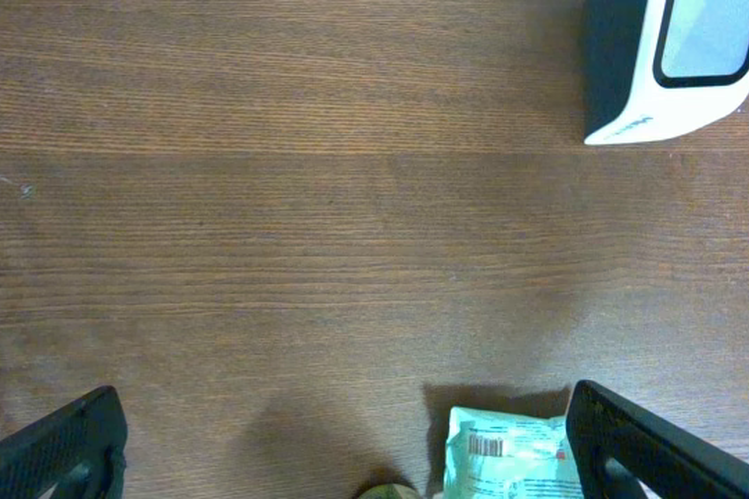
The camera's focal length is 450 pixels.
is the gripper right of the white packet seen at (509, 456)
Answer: Nope
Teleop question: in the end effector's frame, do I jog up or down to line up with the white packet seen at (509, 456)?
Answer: down
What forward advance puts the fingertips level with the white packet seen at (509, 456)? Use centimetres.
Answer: 14.2
